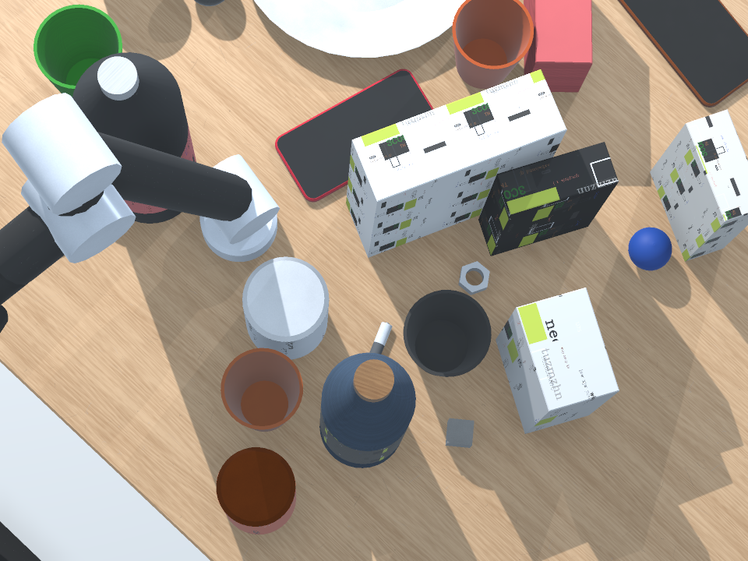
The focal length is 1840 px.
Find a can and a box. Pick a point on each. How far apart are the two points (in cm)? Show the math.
Can: at (256, 490), depth ≈ 152.3 cm
Box: at (555, 361), depth ≈ 150.8 cm
Offset across the image ≈ 26.9 cm
Depth offset = 152.3 − 150.8 = 1.5 cm
Total distance = √(offset across the image² + depth offset²) = √(26.9² + 1.5²) = 26.9 cm
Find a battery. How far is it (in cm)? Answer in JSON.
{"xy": [381, 338], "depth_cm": 166.5}
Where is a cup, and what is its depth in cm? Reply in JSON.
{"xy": [490, 40], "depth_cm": 173.0}
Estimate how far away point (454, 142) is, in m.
1.485
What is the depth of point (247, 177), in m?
1.573
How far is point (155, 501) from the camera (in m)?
1.639
